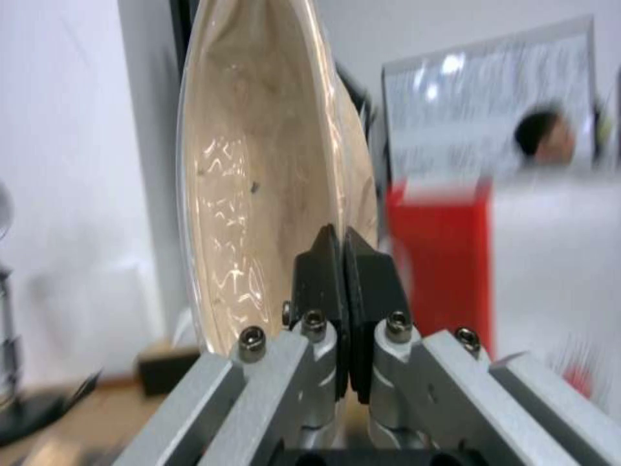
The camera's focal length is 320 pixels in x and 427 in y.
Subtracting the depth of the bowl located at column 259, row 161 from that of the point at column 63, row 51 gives 21.5 in.
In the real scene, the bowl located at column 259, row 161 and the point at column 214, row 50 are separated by 2.2 in, point to point.
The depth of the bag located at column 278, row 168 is 7.7 in.
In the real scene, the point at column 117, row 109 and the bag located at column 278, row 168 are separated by 29.4 in, point to point.
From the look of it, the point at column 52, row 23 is 29.2 in from the camera.
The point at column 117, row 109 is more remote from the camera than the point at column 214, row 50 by 22.5 in.
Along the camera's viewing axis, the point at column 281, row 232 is 7.8 in out.
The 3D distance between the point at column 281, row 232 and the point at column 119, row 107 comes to 29.6 in.
